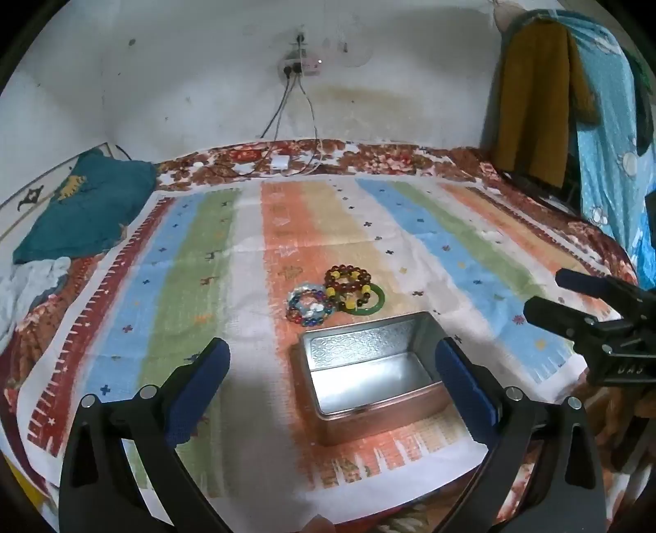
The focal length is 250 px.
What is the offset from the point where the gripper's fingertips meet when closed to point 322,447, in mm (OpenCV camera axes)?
(-9, 131, 64)

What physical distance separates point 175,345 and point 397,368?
282 mm

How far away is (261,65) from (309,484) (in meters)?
1.292

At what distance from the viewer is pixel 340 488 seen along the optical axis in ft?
0.525

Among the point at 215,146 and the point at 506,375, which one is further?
the point at 215,146

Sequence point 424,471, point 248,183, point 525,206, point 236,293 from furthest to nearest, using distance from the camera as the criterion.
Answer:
point 525,206
point 248,183
point 236,293
point 424,471

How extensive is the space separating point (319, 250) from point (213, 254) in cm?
20.7

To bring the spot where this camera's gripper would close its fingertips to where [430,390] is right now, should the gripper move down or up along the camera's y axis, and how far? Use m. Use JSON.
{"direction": "down", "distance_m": 0.065}

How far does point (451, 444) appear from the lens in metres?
0.189

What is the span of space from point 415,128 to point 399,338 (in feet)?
4.080

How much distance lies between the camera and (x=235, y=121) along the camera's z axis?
0.938 meters

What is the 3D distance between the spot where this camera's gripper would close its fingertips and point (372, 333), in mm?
139

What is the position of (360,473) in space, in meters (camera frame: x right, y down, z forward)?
(0.025, 0.182, 0.173)

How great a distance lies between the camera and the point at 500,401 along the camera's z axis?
6.0 cm

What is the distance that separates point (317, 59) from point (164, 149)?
81.9cm

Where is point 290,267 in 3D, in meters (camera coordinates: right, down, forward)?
(-0.073, -0.006, 0.431)

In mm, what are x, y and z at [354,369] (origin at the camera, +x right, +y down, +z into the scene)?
(26, 113, 273)

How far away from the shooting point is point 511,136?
94.6 cm

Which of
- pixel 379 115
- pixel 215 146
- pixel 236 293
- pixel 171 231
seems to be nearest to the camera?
pixel 236 293

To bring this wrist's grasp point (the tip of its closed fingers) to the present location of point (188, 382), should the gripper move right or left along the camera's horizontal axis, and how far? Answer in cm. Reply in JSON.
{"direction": "left", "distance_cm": 5.0}

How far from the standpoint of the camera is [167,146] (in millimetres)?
900

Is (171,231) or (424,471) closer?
(424,471)

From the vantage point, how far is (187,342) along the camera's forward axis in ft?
0.920

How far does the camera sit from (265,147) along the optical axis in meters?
1.005

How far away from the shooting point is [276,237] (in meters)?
0.509

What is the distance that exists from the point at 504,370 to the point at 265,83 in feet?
4.089

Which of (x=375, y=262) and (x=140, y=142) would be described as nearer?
(x=375, y=262)
